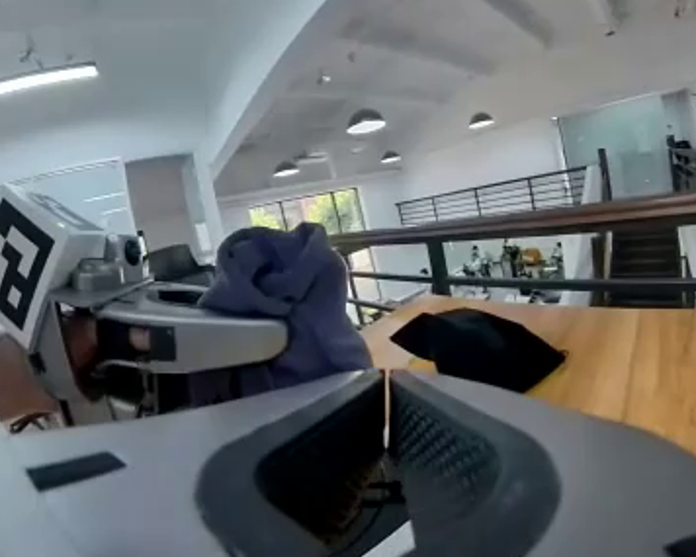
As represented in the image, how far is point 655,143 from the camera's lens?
2.837 m

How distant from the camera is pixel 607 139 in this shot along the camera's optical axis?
3467 mm

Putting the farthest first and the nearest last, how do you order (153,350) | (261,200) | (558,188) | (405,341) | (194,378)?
(261,200) > (558,188) > (405,341) > (194,378) > (153,350)

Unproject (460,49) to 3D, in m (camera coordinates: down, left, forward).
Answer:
(-3.556, -1.691, 3.504)

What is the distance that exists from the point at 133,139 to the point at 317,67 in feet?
8.137

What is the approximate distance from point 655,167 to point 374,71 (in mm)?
4899

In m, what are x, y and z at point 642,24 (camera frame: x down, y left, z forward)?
(-3.553, -4.247, 1.962)

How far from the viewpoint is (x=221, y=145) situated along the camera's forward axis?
9.521 feet

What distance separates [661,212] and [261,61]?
7.425 ft

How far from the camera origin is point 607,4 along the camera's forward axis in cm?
191.3

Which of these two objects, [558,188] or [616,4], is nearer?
[616,4]

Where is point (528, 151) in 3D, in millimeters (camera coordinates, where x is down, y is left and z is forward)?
(-2308, -3379, 4511)

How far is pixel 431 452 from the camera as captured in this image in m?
0.086

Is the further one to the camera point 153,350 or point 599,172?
point 599,172

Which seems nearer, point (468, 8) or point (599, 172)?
point (468, 8)

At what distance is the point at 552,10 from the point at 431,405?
16.808ft

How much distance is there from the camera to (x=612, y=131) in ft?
10.953

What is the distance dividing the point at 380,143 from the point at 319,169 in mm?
1579

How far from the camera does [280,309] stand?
0.177m

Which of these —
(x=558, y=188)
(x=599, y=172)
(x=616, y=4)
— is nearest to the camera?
(x=616, y=4)

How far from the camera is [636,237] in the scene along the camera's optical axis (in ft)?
9.661

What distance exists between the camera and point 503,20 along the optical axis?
2.744m

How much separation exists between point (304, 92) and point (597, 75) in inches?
190.08
